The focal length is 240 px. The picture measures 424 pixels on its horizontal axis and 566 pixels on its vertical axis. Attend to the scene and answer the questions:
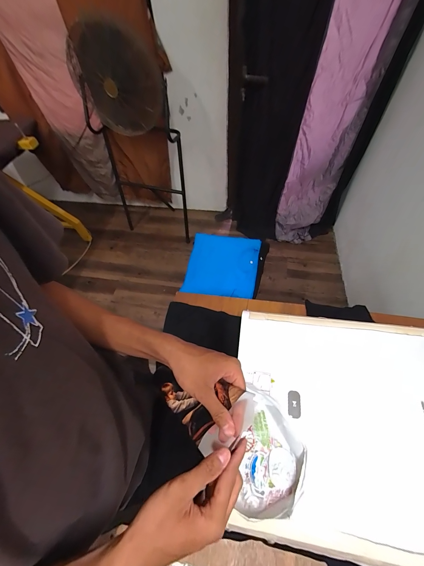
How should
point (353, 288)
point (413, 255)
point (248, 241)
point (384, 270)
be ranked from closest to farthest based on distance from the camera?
point (248, 241)
point (413, 255)
point (384, 270)
point (353, 288)

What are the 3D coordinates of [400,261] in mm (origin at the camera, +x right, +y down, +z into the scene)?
(1449, -167, 1833)

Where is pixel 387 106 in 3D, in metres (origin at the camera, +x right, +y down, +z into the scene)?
(1.041, -1.048, 1.413)

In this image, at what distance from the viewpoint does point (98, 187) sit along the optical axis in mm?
1996

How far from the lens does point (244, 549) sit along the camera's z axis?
0.491m

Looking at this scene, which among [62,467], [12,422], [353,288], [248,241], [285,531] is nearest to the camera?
[12,422]

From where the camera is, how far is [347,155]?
5.593 ft

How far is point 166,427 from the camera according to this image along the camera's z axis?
2.308ft

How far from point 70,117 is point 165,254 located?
106.1 cm

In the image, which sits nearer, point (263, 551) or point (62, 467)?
point (62, 467)

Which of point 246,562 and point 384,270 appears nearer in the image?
point 246,562

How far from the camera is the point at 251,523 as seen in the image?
392 millimetres

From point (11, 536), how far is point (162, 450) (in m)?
0.541

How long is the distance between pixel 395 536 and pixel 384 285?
1978 millimetres

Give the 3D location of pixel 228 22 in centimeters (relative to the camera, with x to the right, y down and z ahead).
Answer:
(7.5, -121.0, 110.8)

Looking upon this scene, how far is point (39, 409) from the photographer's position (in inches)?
8.54

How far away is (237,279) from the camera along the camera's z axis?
3.837 feet

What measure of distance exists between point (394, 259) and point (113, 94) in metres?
2.180

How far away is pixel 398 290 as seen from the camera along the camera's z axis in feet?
6.180

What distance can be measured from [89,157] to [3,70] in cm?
57.7

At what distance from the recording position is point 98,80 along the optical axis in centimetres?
121.6

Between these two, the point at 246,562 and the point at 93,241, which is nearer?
the point at 246,562

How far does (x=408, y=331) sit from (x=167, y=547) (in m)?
0.595
